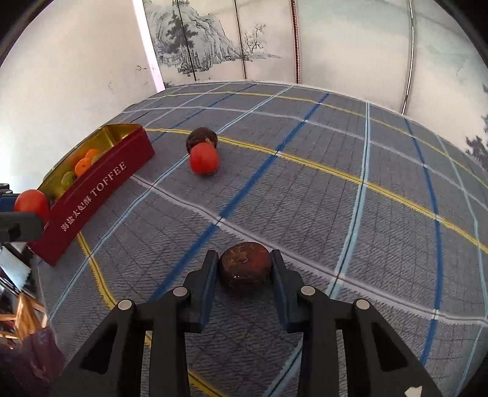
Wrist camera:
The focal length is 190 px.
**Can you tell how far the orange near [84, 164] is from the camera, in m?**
0.222 metres

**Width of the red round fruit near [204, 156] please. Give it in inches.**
1.2 inches

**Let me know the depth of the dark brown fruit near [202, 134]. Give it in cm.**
19.5 centimetres

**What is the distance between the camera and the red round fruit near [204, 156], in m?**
0.180 metres

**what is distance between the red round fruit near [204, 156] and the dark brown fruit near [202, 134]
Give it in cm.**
3.4 centimetres

